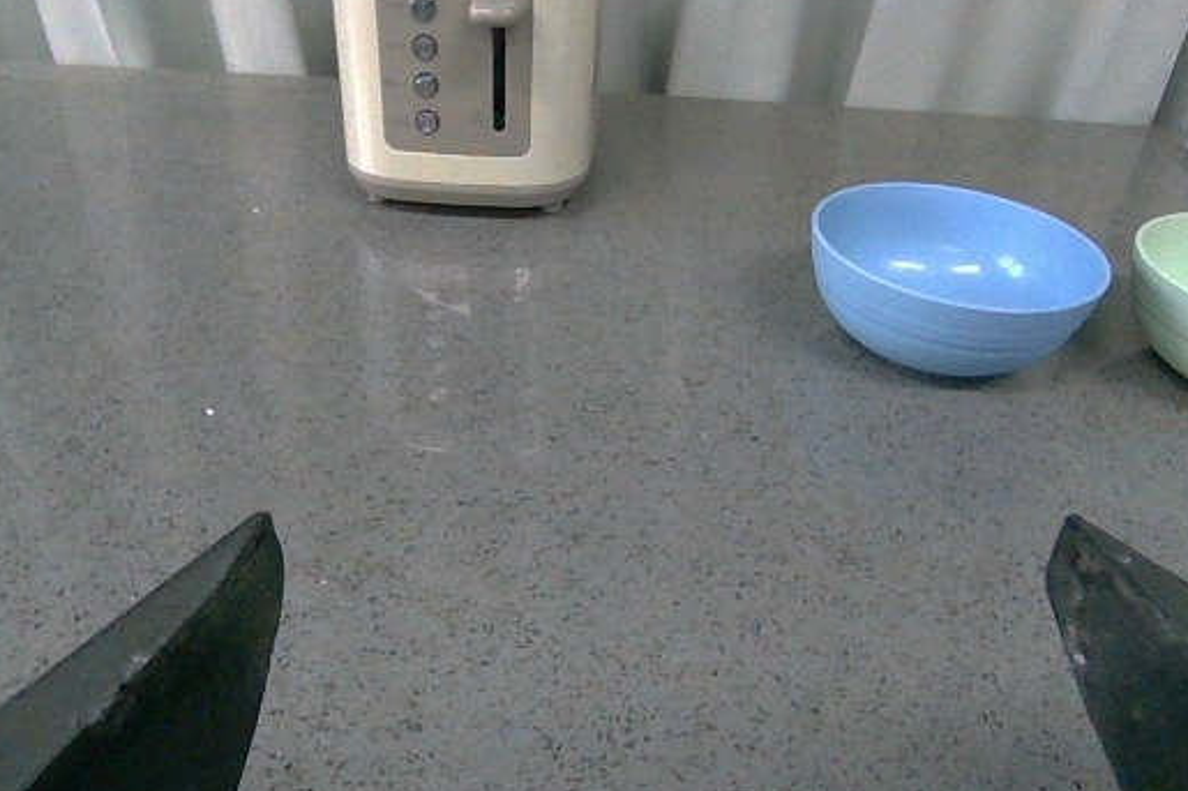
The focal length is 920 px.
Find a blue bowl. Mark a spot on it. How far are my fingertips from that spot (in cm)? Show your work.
Where the fingertips would meet: pixel (649, 548), depth ≈ 10.2 cm
Blue bowl: pixel (956, 282), depth ≈ 47.5 cm
Forward = object depth - fingertip depth = 47.5 - 10.2 = 37.3 cm
Right of the fingertips ≈ 19.1 cm
Down from the fingertips ≈ -5.9 cm
Straight-line distance = √(forward² + right² + down²) = √(37.3² + 19.1² + (-5.9)²) = 42.3 cm
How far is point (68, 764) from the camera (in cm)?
6.4
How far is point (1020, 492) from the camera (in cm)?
36.1
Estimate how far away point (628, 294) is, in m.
0.48
